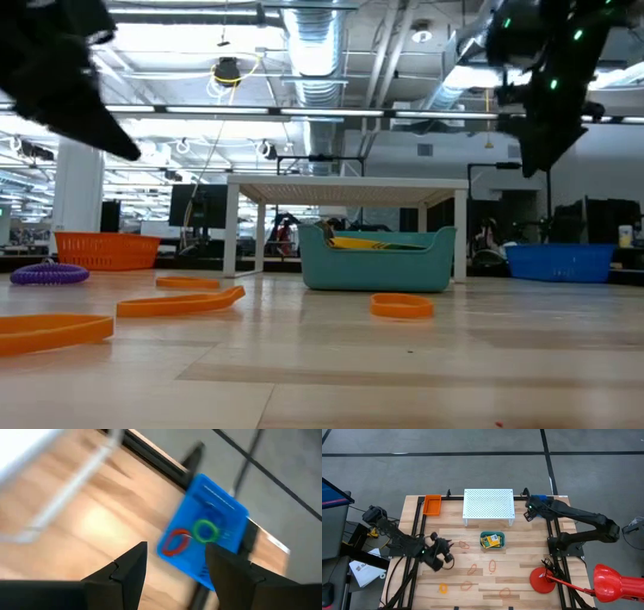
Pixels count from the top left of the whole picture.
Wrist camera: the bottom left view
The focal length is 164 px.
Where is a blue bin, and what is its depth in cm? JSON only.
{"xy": [203, 531], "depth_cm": 30.5}
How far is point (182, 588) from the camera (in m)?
0.28
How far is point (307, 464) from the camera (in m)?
2.09
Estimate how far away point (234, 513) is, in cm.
29.9
